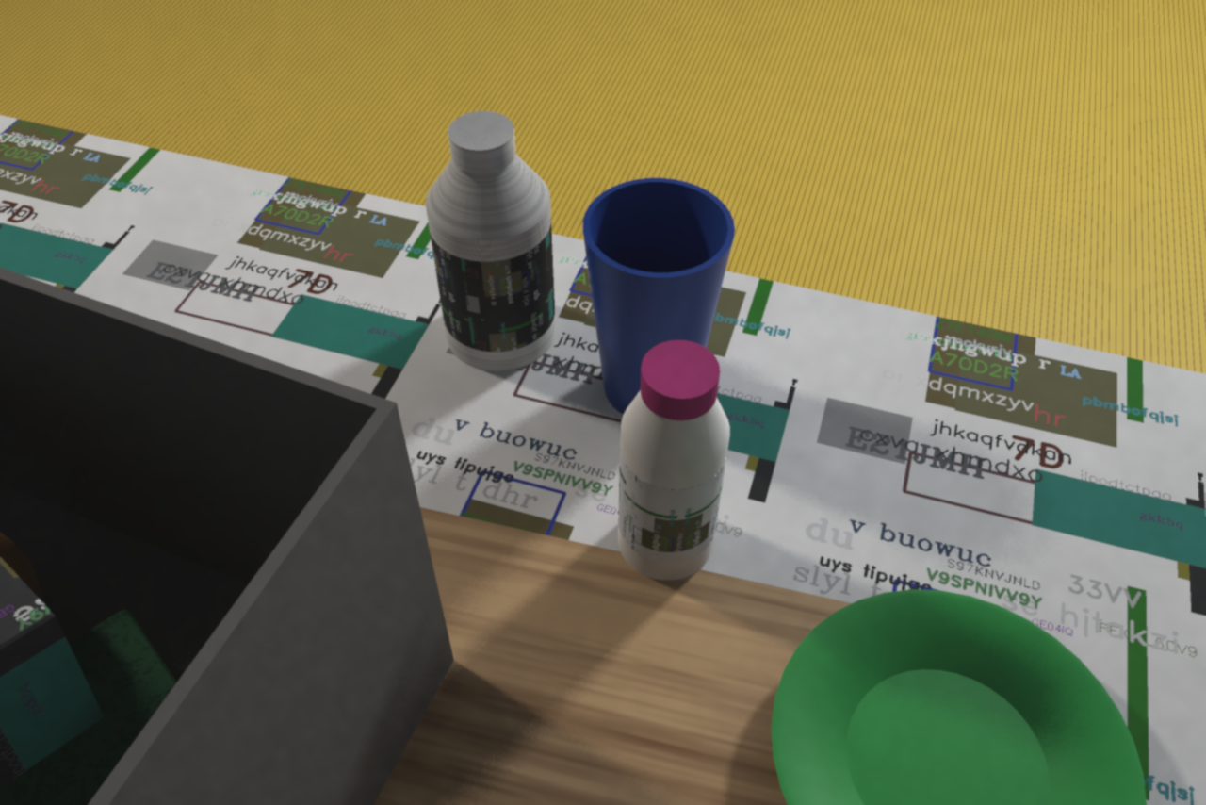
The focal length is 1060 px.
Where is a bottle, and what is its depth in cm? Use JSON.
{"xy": [492, 248], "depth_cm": 49.8}
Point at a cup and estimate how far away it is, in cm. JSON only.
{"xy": [645, 300], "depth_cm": 46.5}
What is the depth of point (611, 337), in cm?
49.9
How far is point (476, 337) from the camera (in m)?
0.55
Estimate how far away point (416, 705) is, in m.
0.43
